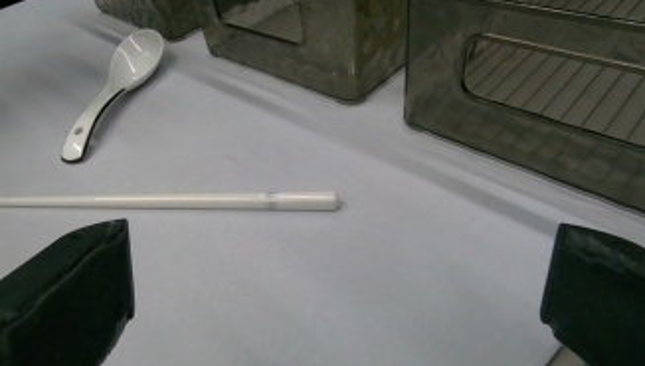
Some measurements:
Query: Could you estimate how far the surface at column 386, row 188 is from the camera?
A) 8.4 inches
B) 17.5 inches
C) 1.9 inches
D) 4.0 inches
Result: A
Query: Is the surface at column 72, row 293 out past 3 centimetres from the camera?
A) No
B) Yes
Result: B
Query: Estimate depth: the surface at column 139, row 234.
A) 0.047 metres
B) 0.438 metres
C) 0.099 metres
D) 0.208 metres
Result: D
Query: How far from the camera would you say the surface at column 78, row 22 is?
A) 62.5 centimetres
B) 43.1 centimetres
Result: B
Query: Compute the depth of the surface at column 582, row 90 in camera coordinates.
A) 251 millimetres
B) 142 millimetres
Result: A
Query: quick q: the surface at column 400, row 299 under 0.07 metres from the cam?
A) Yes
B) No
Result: B
